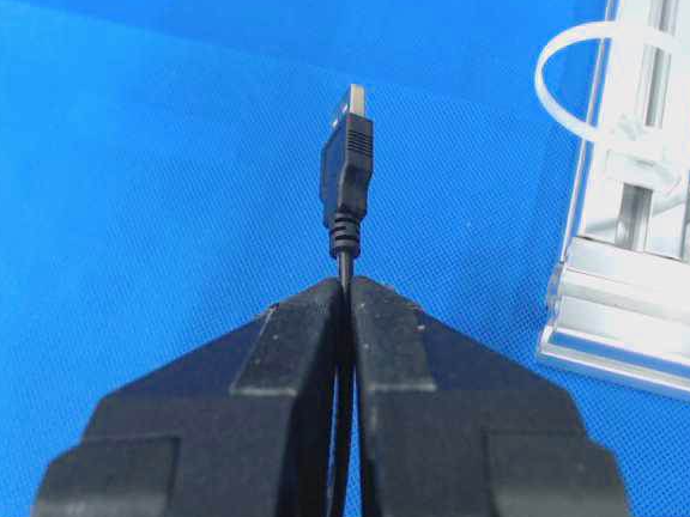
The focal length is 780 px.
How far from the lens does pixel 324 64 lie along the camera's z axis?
279 mm

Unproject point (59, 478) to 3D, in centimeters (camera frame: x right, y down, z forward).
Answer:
(-2.5, 1.9, 6.8)

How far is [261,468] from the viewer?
6.9 cm

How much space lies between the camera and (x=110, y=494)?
66mm

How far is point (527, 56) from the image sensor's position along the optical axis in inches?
10.93

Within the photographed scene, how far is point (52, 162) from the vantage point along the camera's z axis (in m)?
0.260

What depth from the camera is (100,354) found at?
0.760 ft

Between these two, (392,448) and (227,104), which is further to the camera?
(227,104)

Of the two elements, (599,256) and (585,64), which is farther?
(585,64)

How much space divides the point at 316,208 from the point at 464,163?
5.2 cm

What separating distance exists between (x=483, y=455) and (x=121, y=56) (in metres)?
0.245

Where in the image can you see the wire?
[347,172]

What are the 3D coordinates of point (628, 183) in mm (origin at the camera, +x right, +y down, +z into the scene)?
(80, -21, 220)

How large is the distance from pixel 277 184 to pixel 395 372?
17.5 cm

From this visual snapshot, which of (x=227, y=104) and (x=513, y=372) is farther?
(x=227, y=104)

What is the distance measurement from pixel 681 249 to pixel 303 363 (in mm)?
154

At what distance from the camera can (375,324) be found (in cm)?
11.4

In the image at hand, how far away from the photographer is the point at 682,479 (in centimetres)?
21.2
